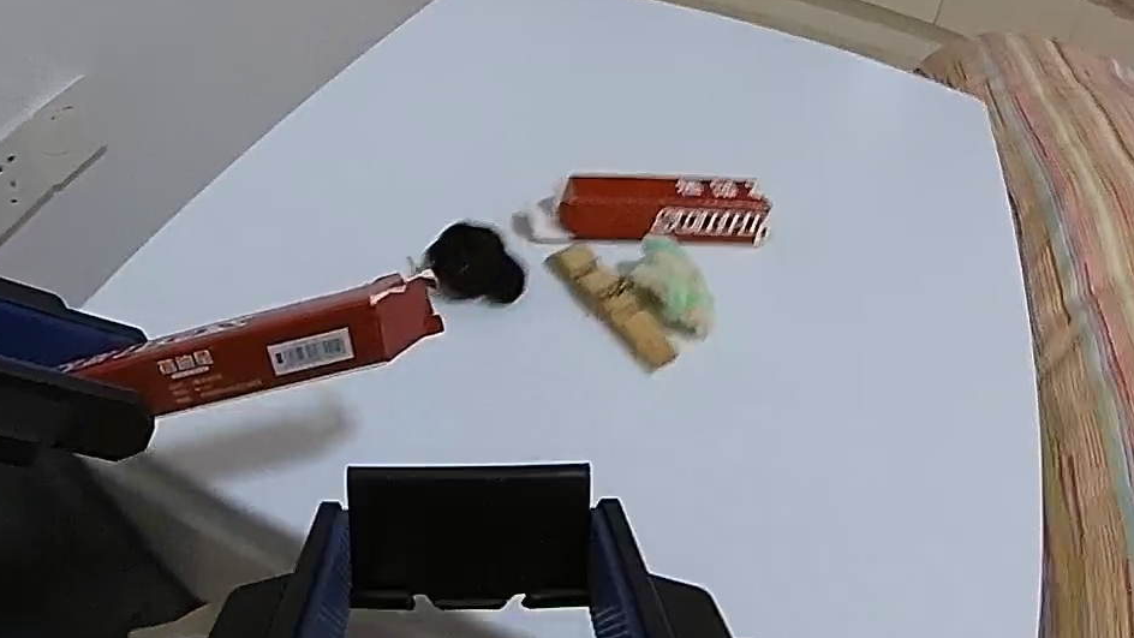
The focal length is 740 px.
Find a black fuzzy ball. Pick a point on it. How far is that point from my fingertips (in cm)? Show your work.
Where the fingertips would meet: at (467, 550), depth ≈ 12.9 cm
Black fuzzy ball: at (477, 261), depth ≈ 24.0 cm
Forward = object depth − fingertip depth = 24.0 − 12.9 = 11.1 cm
Right of the fingertips ≈ 0.4 cm
Down from the fingertips ≈ -6.4 cm
Distance = √(forward² + right² + down²) = √(11.1² + 0.4² + (-6.4)²) = 12.8 cm
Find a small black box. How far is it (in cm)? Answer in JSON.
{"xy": [467, 537], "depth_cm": 11.9}
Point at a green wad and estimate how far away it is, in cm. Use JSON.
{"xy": [675, 279], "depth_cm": 23.9}
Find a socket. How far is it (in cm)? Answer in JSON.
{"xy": [39, 153], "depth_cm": 60.5}
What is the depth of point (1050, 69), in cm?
61.0
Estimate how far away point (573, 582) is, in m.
0.12
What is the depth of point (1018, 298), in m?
0.25
